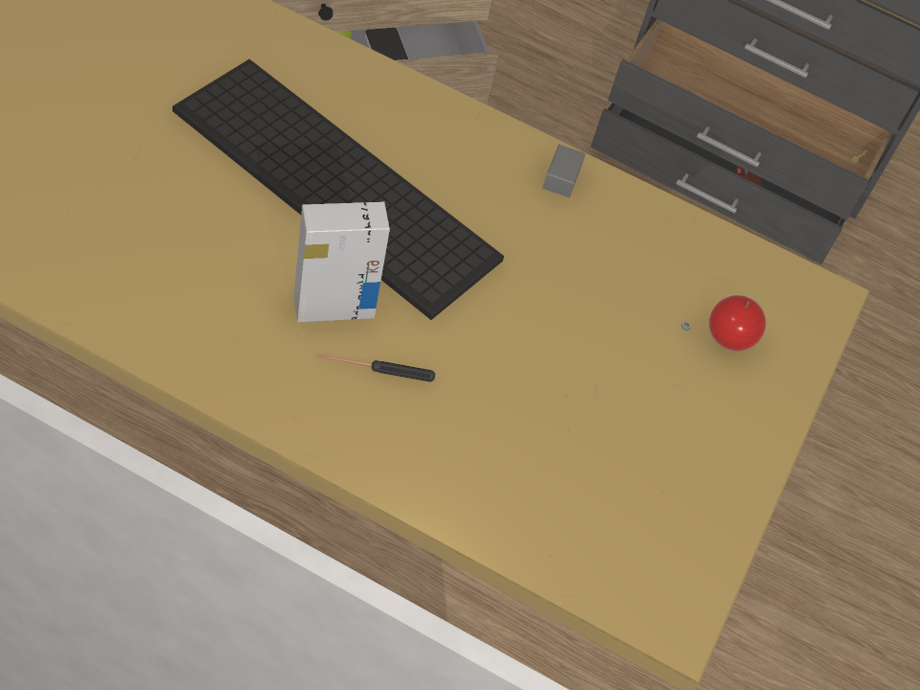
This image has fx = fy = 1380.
> how far away is the screwdriver at 392,369 from the camera in this shot
No need to be exact. Tell me briefly.
Roughly 1.5 m.
> Given the block at 563,171 and the box at 340,261, return the one closer to the camera. Answer in a sentence.
The nearer one is the box.
> Range to the spot at 355,164? No need to be exact. Tell me briefly.
Approximately 1.7 m.
> Nearer to camera: the keyboard at 338,173, or the spot at 791,123? Answer in a sentence.
The keyboard at 338,173 is in front.
> Which lies at the greater depth: the spot at 183,68 or the spot at 693,64? Answer in a sentence.
The spot at 693,64 is more distant.
> Does the spot at 351,313 fall at a range of less than 0.7 m from the camera?
No
> From this vantage point, how far off is the spot at 722,323? No need to be exact. Tell me briefly.
1.6 m, roughly.
